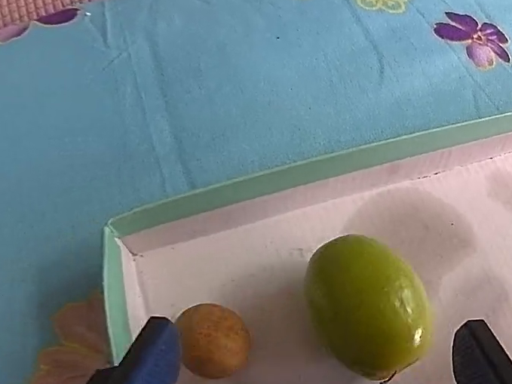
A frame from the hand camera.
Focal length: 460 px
Before I pick it up, is the green fruit at (369, 307) wider than 1.9 inches? No
I'd like the distance from the camera to the small tan fruit at (213, 337). Roughly is fine. Tell me briefly. Looks like 6 inches.
For this image, determine the depth of the green fruit at (369, 307). Roughly is fine. Tell me briefly. 5 inches from the camera.
